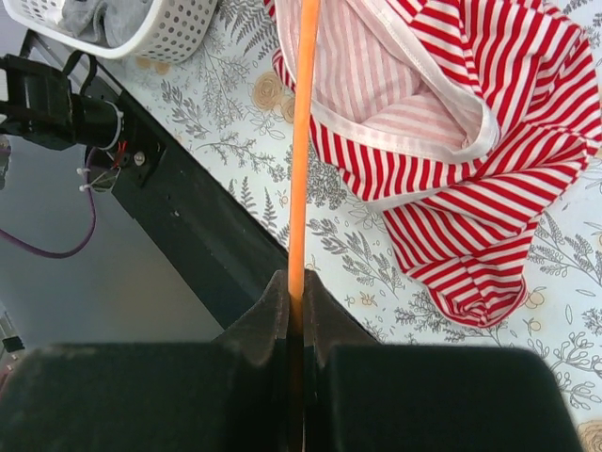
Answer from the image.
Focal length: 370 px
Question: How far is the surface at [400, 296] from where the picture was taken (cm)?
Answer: Looks like 31.9 cm.

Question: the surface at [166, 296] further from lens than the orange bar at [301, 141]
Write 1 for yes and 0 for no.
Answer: 1

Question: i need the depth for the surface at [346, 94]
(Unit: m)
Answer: Somewhere near 0.277 m.

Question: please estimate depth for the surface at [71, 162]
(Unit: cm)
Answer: Depth: 57.7 cm.

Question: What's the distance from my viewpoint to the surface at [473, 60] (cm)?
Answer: The depth is 23.2 cm.

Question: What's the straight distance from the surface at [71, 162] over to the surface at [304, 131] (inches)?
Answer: Just about 23.2 in.

